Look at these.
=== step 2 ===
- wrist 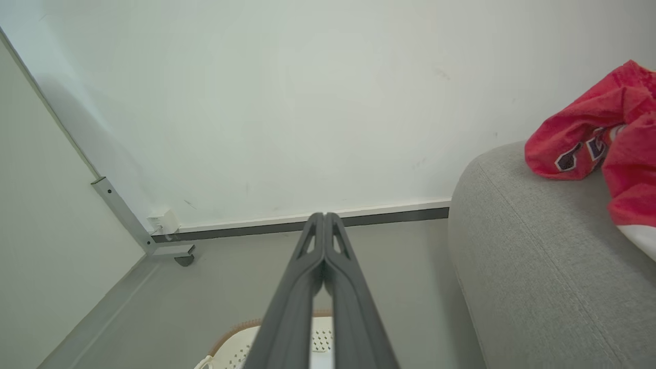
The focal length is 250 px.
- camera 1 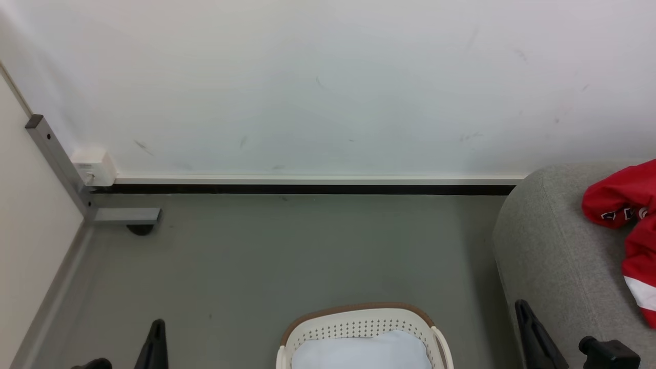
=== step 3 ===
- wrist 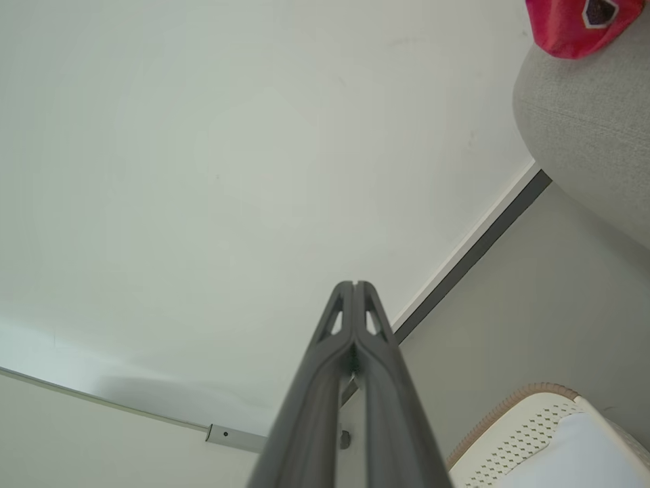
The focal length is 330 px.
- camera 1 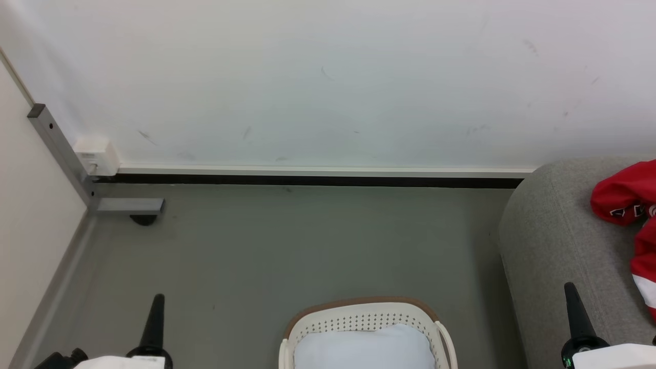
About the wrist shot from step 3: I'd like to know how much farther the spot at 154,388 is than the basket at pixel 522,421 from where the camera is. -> 25.0 inches
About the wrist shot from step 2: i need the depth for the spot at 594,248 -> 8.7 inches
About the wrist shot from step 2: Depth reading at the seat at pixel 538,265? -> 9.9 inches
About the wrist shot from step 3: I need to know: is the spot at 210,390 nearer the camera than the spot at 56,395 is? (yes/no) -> no
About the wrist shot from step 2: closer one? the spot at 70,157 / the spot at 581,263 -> the spot at 581,263
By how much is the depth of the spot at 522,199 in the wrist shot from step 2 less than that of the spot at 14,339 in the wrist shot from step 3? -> 24.7 inches
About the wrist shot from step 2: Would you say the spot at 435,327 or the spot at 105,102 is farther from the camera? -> the spot at 105,102
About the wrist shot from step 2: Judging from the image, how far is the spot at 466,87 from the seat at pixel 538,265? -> 19.2 inches
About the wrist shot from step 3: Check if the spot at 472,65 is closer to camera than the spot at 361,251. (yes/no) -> yes
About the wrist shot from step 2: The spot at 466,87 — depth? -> 22.9 inches
